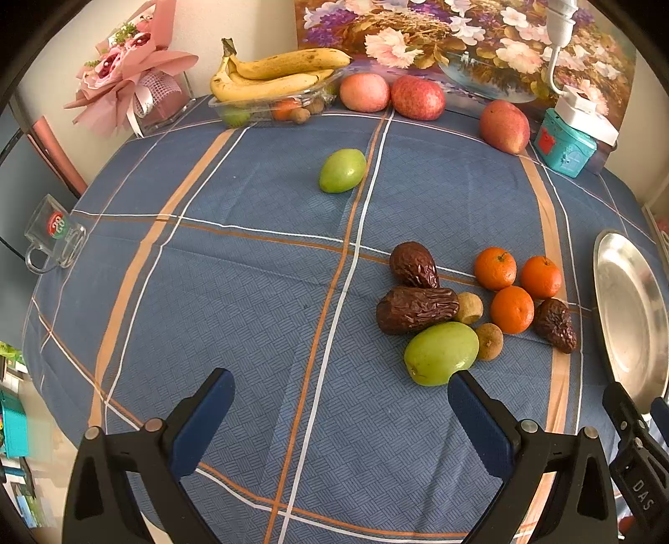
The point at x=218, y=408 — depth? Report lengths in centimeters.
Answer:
8.4 cm
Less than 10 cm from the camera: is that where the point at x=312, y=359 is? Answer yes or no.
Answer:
no
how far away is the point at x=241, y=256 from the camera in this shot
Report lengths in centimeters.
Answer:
20.7 cm
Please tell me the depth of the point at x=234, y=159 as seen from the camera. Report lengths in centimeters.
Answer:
26.6 cm
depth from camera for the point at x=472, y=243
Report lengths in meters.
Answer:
0.199 m
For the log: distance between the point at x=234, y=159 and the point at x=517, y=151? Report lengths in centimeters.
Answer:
36.4 cm
